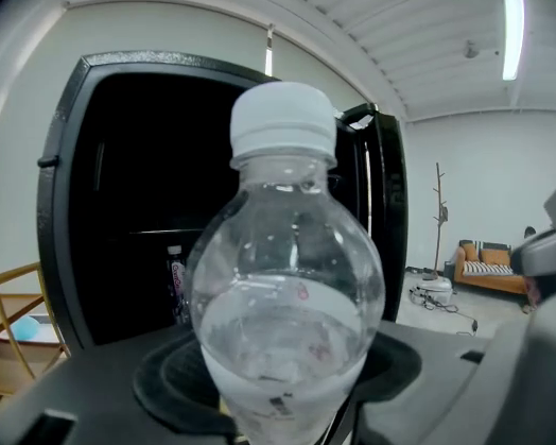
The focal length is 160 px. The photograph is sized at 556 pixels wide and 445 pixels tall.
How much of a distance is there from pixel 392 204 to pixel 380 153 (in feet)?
0.255

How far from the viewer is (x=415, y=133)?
2.288 metres

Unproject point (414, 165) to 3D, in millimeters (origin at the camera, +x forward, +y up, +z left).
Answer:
(2311, 1102, -2431)

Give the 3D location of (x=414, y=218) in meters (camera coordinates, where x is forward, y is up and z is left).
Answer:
(2.252, 0.130, -2.331)

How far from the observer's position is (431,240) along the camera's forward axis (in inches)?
81.87

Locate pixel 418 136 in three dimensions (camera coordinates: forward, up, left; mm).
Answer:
(2253, 1692, -2587)

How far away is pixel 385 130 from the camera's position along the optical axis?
199mm

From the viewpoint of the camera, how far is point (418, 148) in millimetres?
2260

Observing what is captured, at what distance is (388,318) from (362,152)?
0.268 meters

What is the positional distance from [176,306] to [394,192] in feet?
1.588

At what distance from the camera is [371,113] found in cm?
20.0

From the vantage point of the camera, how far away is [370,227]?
23.4cm

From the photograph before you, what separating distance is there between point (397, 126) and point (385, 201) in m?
0.120

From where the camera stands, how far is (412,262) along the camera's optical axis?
2232mm

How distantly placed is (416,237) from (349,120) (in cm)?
307.4

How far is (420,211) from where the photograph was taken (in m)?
2.231

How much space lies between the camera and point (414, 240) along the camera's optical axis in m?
2.249
